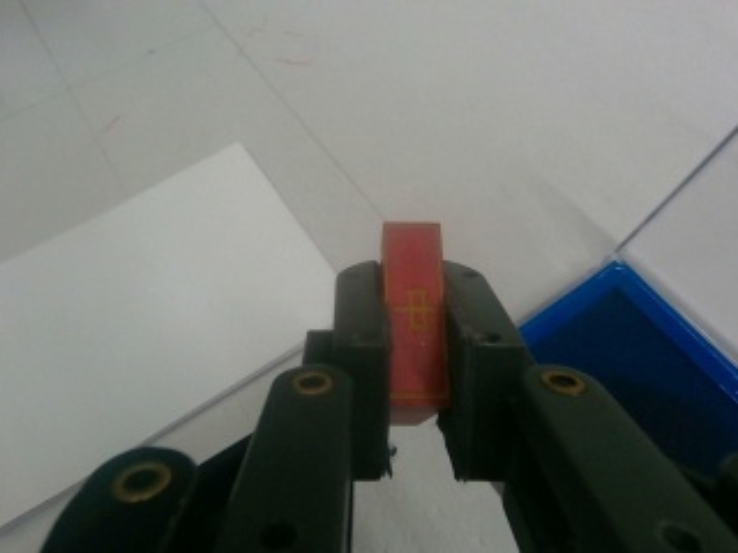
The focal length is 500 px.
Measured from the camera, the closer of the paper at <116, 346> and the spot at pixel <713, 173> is the paper at <116, 346>.
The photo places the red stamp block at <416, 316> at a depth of 91 millimetres.
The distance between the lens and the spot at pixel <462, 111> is 252 millimetres.
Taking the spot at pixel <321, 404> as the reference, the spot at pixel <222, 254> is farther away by 148 millimetres.
